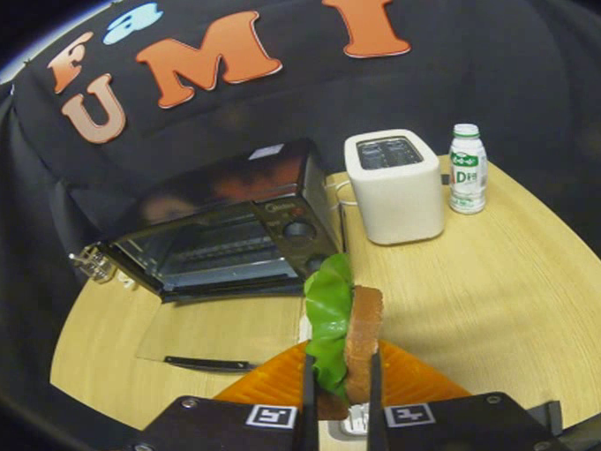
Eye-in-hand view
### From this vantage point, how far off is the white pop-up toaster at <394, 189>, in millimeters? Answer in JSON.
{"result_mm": 347}

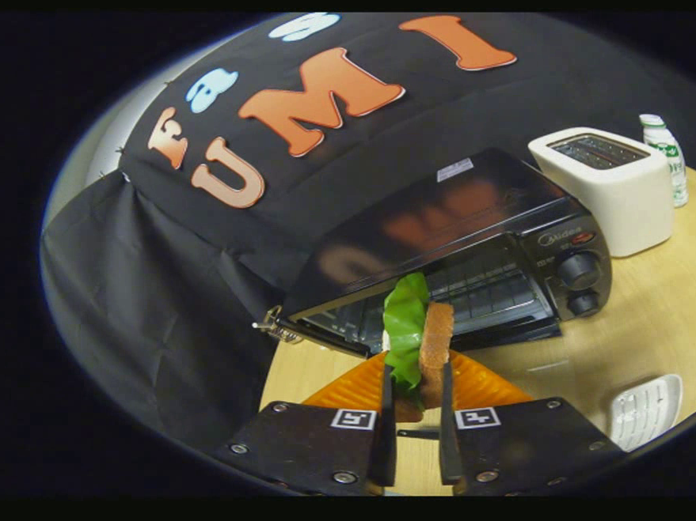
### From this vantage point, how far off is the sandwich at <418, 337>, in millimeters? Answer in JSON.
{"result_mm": 125}

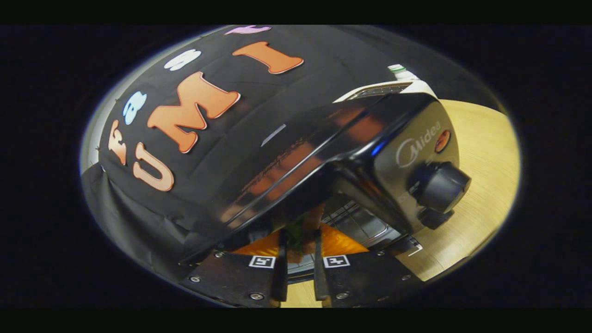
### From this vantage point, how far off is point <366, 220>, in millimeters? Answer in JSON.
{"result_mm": 165}

